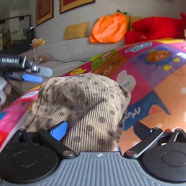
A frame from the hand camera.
Is the distance from the camera to the spot at pixel <178, 46> smaller than the distance from the camera to the spot at pixel <141, 43>? (yes/no)
Yes

Quick one: how much further out is the spot at pixel <16, 108> than the spot at pixel <168, 78>? Answer in a sentence.
The difference in camera distance, the spot at pixel <16, 108> minus the spot at pixel <168, 78>, is 9.8 cm.

Q: distance between the spot at pixel <54, 16> and the spot at pixel <165, 29>? Answer in a sentence.
Measured point to point, the spot at pixel <54, 16> and the spot at pixel <165, 29> are 174.1 cm apart.

Tell me how far into the scene the spot at pixel <161, 125> sits, measured from the camera. Answer in a sentence.
The distance from the camera to the spot at pixel <161, 125> is 17.3 cm.

